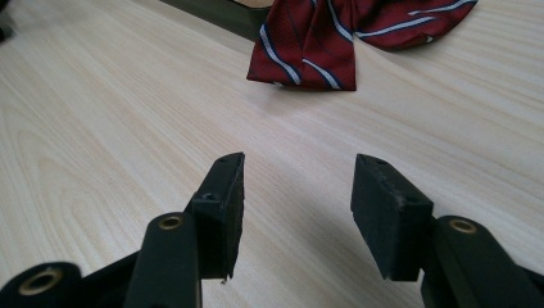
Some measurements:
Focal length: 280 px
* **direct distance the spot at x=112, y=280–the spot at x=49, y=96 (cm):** 23.0
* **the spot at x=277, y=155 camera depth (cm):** 15.7
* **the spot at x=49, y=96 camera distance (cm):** 22.6
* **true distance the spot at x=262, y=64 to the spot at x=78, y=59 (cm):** 18.3
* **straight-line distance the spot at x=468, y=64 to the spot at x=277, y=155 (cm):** 12.0
